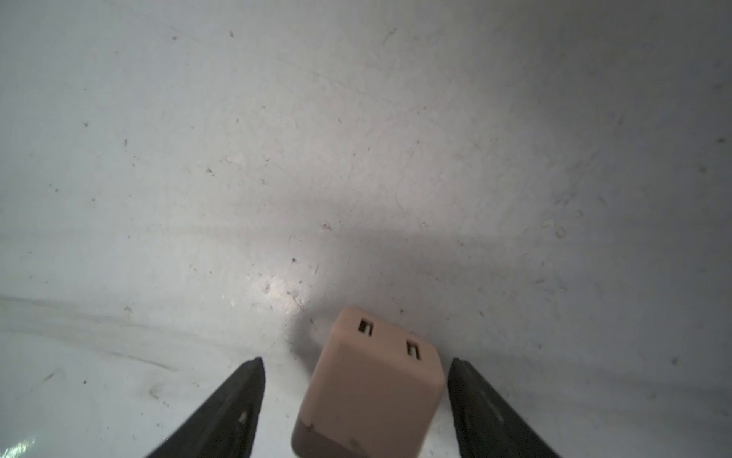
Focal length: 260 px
**how much left or right till im lined up with the plug
Answer in centimeters. Answer in a sentence.**
It's 0.6 centimeters right.

